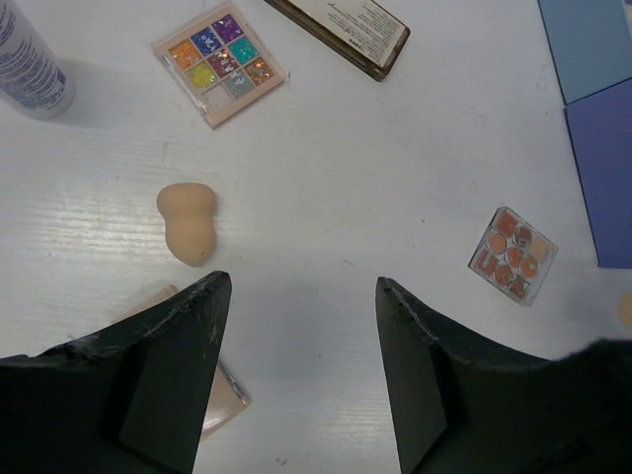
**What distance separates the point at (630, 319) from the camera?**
about 392 mm

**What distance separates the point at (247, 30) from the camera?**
about 296 mm

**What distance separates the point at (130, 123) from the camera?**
about 275 mm

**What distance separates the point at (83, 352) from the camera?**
about 74 mm

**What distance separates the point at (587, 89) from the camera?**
about 356 mm

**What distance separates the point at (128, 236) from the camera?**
about 271 mm

